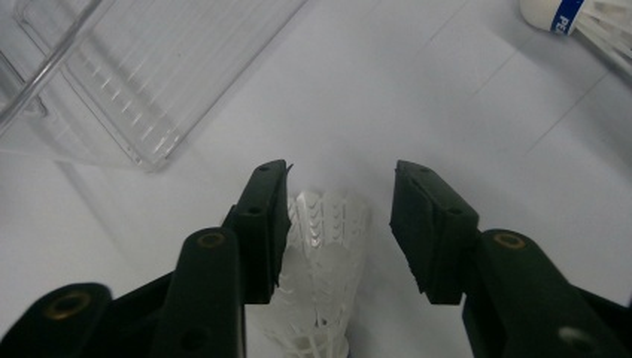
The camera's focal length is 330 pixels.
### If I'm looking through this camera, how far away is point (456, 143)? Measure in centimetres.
13.6 centimetres

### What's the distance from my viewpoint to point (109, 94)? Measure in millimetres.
180 millimetres

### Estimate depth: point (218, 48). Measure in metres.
0.166 metres

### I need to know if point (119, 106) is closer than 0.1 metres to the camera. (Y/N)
N

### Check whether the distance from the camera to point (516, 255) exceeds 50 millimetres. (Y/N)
Y

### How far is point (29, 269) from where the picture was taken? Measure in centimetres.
18.3 centimetres

